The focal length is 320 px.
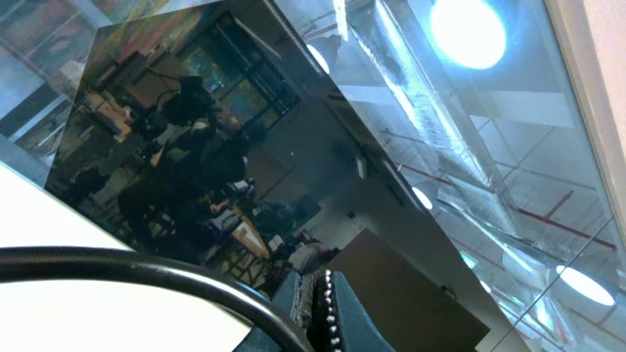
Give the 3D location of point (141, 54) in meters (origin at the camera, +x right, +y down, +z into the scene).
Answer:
(-0.280, -0.197, 0.507)

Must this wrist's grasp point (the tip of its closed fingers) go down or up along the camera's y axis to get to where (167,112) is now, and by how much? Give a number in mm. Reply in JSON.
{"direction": "up", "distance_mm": 142}

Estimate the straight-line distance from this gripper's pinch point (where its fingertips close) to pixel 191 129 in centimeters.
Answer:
52.6

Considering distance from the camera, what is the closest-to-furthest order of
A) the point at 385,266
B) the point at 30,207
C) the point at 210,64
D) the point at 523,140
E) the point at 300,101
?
the point at 30,207 → the point at 210,64 → the point at 300,101 → the point at 385,266 → the point at 523,140

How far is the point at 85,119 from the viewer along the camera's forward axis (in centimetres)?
49.2

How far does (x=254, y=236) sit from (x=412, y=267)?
440 mm

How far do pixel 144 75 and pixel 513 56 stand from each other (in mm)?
786

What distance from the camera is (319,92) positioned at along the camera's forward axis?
660 mm

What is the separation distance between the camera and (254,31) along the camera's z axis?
583 mm

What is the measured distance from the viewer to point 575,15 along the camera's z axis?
642 millimetres

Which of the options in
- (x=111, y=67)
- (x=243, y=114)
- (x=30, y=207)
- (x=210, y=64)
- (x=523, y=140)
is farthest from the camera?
(x=523, y=140)

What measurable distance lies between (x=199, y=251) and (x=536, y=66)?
2.791ft

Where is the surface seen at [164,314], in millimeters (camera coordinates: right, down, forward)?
(-244, 224, 512)

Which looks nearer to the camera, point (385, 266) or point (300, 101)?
point (300, 101)

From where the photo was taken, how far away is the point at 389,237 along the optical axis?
790mm

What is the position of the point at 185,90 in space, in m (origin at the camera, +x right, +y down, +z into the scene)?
(-0.224, -0.149, 0.545)

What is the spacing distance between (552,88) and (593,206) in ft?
1.77

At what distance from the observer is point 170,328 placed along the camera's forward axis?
51.7 centimetres

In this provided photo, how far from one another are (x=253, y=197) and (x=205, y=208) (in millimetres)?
92

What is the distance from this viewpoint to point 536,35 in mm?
682

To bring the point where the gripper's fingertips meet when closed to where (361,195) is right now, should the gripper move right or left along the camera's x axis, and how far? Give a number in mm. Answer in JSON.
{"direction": "right", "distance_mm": 108}

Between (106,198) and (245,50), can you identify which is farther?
(245,50)

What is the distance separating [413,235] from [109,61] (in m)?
0.74

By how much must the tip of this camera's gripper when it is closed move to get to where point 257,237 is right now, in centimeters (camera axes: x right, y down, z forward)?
(-11.5, 8.8, 54.7)

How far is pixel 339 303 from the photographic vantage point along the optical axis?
71 mm

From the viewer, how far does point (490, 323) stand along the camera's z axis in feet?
3.27
